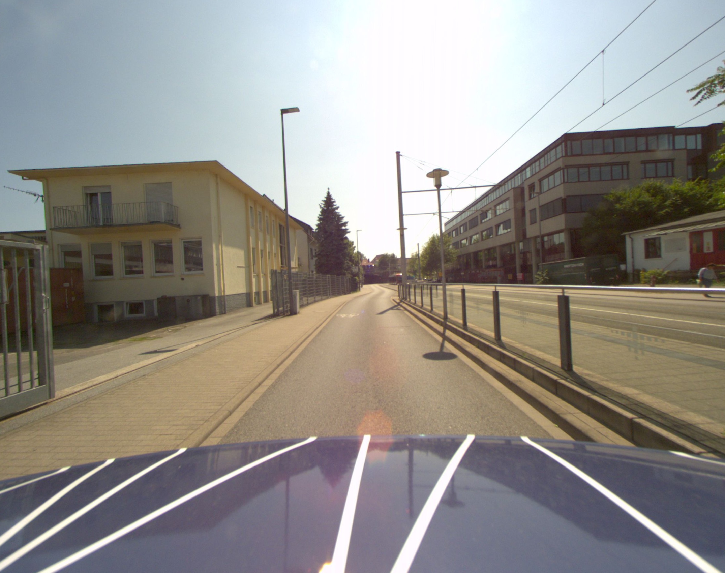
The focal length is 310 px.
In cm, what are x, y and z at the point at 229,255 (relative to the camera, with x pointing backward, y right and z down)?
(-1676, -718, -166)

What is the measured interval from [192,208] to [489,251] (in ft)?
191

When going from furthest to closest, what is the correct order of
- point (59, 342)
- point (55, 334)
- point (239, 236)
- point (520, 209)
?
point (520, 209) > point (239, 236) > point (55, 334) > point (59, 342)

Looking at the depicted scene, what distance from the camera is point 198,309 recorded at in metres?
14.3

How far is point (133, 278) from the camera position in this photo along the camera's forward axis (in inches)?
599

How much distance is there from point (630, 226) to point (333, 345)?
33478 millimetres

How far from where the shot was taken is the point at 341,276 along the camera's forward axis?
3271cm

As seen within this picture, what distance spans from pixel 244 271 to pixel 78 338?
27.4 ft

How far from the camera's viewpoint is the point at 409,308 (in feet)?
51.0

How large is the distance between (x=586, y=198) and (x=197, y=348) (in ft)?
137

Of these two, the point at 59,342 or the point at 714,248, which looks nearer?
the point at 59,342

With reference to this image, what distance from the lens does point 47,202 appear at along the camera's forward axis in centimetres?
1493

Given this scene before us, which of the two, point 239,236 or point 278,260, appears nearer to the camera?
point 239,236

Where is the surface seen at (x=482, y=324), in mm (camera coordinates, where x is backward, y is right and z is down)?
(-8150, 3206, 1014)

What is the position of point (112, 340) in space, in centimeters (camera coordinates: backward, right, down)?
(-1103, -881, 189)

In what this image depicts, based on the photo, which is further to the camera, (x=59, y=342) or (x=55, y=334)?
(x=55, y=334)

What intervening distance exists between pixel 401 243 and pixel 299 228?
15.8m

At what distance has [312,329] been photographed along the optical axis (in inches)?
407

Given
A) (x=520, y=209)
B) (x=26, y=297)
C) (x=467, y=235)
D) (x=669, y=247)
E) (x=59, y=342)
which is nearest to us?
(x=26, y=297)

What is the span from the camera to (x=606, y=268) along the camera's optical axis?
23.5 m

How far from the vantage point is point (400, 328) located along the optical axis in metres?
10.3

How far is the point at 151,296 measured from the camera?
15.1m

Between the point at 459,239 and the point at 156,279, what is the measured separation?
240 ft
